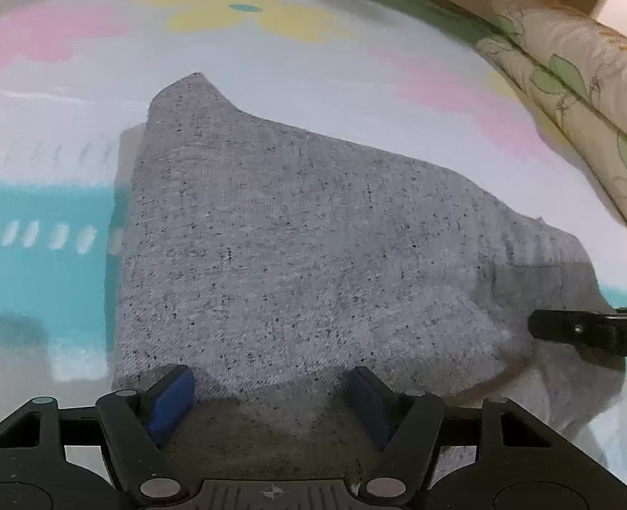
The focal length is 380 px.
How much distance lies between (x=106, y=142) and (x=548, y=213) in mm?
496

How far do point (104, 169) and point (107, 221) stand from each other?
0.05 m

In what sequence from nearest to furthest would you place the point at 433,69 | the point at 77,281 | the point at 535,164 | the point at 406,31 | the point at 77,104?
1. the point at 77,281
2. the point at 77,104
3. the point at 535,164
4. the point at 433,69
5. the point at 406,31

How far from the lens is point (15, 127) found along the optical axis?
0.25 meters

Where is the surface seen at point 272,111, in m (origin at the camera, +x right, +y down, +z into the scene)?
(-0.038, -0.140, 0.354)

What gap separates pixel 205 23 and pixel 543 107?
66.1 centimetres

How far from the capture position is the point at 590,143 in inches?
21.58

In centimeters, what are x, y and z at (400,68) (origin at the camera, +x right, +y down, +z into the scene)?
(14.1, -29.3, 54.1)

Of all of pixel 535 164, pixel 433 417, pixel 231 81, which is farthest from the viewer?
pixel 535 164

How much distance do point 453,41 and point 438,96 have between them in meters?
0.45

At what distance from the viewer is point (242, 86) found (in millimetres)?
370

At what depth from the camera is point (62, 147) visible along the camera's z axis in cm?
24.9

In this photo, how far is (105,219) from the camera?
0.22m

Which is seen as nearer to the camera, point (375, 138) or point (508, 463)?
point (508, 463)

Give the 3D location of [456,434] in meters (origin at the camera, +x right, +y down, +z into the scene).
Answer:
(0.039, 0.046, 0.088)

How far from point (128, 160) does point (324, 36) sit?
414 mm

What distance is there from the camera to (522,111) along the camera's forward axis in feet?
2.14

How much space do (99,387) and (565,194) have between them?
2.041 feet

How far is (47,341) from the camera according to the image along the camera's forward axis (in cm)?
16.4

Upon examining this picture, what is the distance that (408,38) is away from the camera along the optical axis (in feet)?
2.21

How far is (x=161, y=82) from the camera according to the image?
1.105 ft

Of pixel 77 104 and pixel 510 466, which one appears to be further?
pixel 77 104

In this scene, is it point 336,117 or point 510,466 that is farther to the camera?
point 336,117
